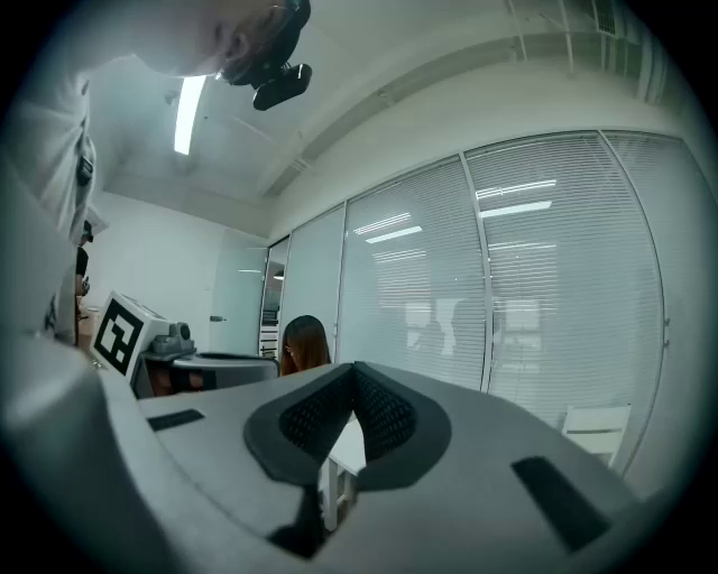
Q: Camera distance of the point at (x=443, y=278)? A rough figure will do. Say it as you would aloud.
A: Ninety-five centimetres
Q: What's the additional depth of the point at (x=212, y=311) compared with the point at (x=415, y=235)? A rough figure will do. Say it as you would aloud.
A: Ninety-seven centimetres
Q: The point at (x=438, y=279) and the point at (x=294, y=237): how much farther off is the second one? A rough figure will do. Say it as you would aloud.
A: One hundred thirty-one centimetres
